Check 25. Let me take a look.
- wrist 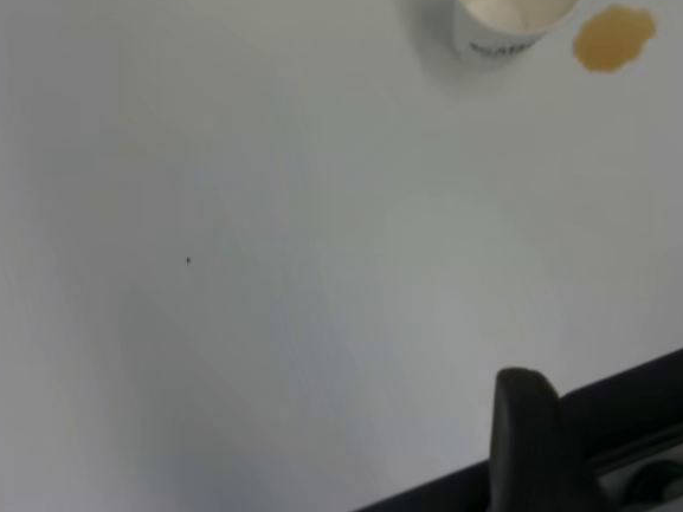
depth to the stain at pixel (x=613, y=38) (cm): 58.4
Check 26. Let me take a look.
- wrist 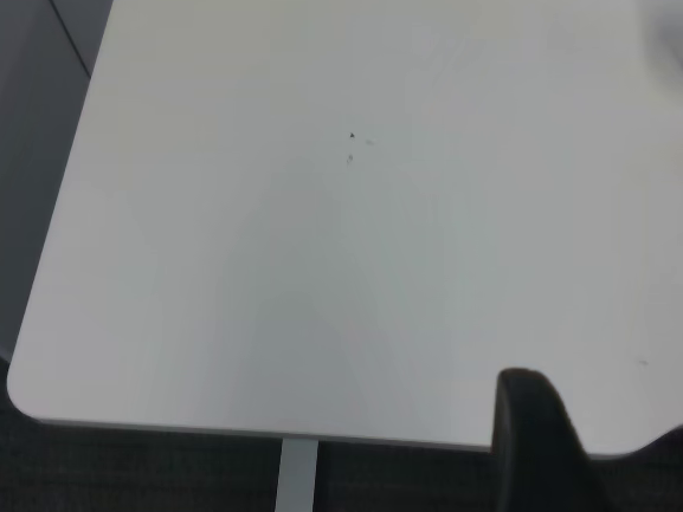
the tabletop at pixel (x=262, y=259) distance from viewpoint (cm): 51.1
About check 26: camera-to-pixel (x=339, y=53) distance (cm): 59.8
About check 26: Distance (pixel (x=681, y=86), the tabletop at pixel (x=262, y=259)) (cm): 35.5
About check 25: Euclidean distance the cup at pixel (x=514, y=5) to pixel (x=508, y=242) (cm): 19.1
